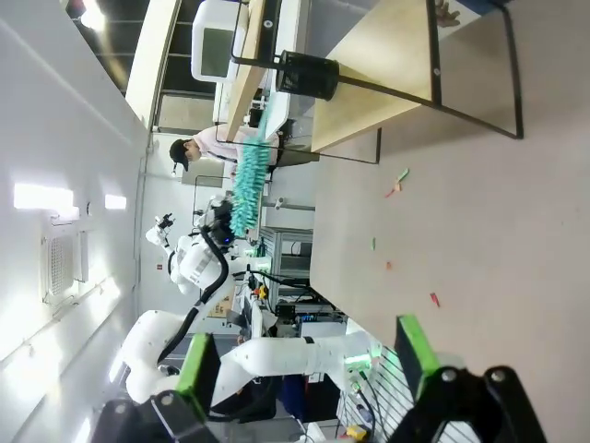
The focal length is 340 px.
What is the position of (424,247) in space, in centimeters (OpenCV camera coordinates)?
(26.5, 3.1, 62.1)

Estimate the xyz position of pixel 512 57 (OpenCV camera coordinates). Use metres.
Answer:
(0.330, -0.257, 0.370)

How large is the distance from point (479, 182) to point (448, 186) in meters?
0.09

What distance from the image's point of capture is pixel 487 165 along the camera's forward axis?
0.45 m

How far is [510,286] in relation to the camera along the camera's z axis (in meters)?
0.39

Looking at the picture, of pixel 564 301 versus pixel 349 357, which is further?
pixel 349 357

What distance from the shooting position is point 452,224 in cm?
54.2

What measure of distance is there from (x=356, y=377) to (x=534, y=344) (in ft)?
2.04

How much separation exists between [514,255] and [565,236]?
93 millimetres

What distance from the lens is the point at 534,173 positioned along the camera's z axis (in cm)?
35.7

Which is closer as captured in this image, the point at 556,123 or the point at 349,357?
the point at 556,123

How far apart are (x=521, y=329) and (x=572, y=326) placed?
0.09 m

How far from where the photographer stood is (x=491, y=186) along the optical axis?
0.44m

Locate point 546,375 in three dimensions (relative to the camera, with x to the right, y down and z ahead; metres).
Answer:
(0.316, 0.176, 0.298)

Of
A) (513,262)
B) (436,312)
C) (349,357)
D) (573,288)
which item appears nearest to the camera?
(573,288)

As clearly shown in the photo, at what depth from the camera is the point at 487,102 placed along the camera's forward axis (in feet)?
1.45

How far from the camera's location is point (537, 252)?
348 mm

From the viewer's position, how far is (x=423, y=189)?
63.6 cm

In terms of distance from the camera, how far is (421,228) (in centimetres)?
63.9

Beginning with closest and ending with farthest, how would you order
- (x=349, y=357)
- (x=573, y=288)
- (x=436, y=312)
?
1. (x=573, y=288)
2. (x=436, y=312)
3. (x=349, y=357)

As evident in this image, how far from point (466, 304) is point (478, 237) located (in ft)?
0.36

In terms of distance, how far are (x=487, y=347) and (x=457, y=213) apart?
0.755 feet

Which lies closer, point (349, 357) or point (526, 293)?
point (526, 293)
